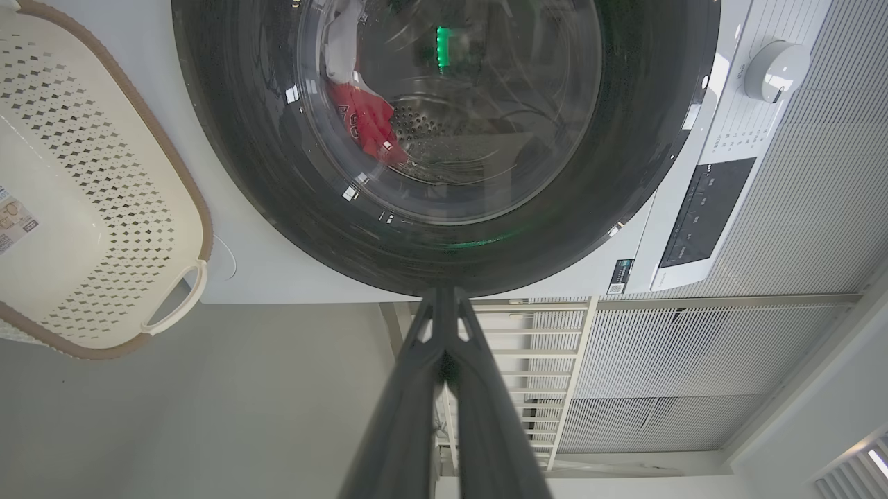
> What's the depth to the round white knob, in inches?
about 12.3 inches
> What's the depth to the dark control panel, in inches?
about 16.5 inches
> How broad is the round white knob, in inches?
about 2.0 inches
